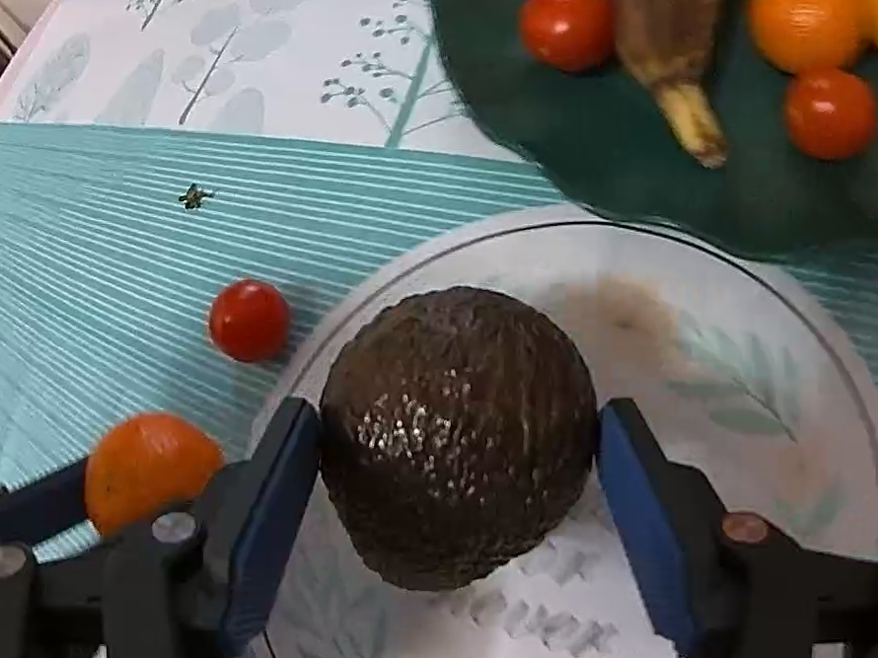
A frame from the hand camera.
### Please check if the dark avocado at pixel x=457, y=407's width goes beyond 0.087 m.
No.

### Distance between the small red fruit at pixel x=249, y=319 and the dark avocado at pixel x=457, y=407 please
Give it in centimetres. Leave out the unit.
10.5

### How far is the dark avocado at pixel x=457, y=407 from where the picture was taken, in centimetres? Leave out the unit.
10.7

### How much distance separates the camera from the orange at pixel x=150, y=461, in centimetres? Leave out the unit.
13.1

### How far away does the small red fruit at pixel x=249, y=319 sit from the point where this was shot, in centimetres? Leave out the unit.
18.7

